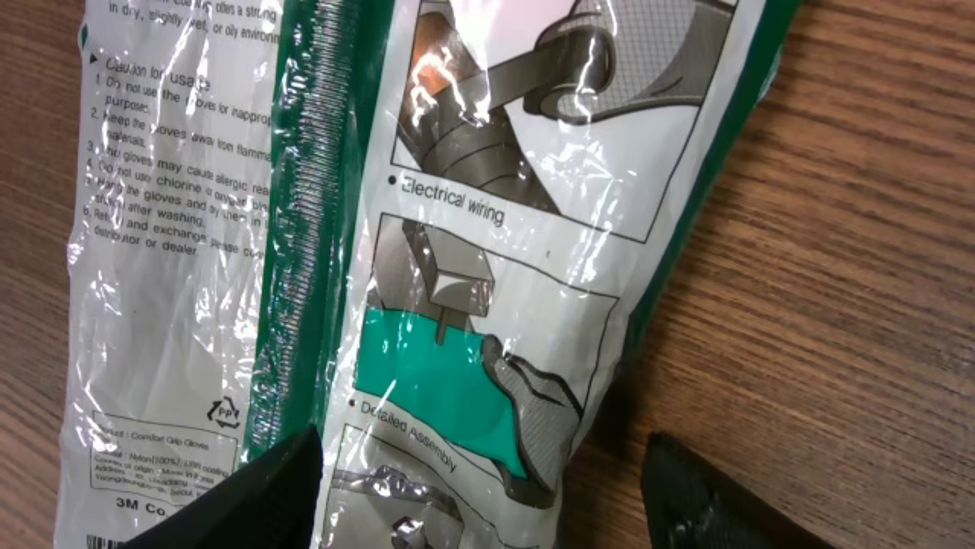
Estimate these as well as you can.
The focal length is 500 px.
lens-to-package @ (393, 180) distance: 3 inches
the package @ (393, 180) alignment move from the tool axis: Left by 1 inch, up by 2 inches
